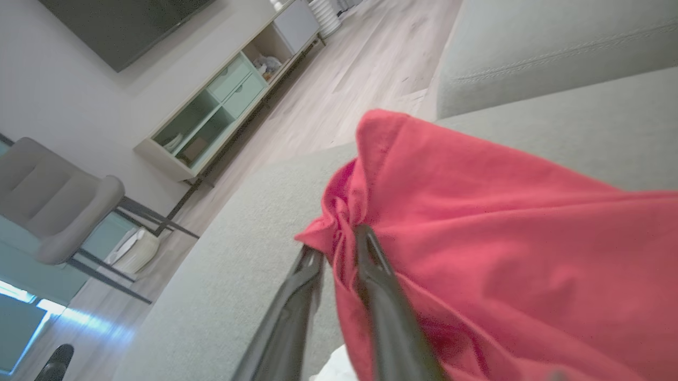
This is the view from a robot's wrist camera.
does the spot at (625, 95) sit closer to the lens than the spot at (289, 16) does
yep

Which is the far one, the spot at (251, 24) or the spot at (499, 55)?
the spot at (251, 24)

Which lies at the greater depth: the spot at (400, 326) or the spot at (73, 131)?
the spot at (73, 131)

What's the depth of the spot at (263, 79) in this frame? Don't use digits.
two hundred twenty-three centimetres

